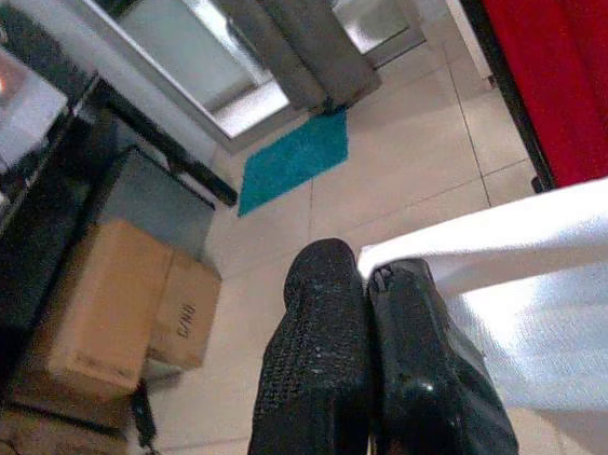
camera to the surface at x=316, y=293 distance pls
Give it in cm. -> 7.3 cm
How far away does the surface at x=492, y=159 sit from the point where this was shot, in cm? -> 103.0 cm
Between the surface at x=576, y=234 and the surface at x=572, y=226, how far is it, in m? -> 0.002 m
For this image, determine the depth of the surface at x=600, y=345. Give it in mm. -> 94 mm
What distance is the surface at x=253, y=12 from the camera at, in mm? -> 1160 mm
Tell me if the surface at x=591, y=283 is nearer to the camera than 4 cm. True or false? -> false
